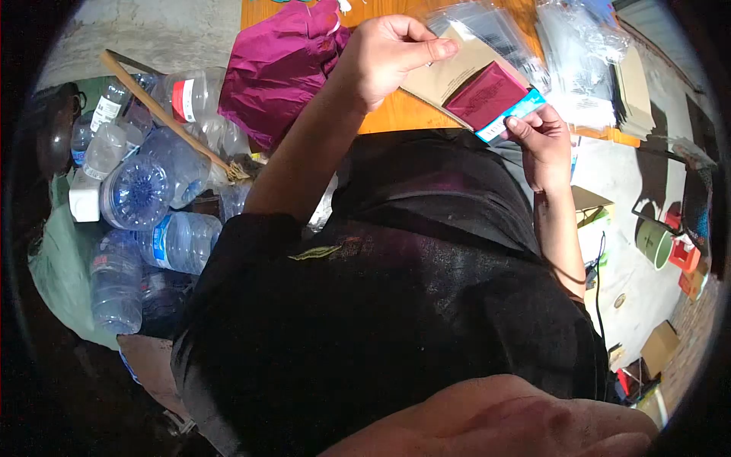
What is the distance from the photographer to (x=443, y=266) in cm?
21.1

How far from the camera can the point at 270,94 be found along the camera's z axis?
345 millimetres

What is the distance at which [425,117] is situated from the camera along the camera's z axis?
32.2 centimetres

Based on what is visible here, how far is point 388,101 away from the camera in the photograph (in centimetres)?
32.3

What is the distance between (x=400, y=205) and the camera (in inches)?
10.53

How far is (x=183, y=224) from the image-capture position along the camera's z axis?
76.5 centimetres

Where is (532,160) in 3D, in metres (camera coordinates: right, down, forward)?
(0.215, -0.079, 0.247)

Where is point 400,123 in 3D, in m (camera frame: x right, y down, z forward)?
(0.048, -0.148, 0.331)

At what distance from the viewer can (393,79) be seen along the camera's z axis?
19.6 cm

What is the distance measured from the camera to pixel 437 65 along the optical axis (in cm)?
21.3

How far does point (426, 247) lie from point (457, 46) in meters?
0.204

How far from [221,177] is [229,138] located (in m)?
0.217

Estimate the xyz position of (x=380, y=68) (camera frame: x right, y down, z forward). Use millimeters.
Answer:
(11, -141, 184)

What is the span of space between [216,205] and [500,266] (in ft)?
3.847

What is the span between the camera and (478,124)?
26.9 centimetres

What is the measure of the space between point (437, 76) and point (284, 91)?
25.7 cm

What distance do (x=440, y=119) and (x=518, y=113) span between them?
4.78 inches

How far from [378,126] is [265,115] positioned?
21.1 centimetres
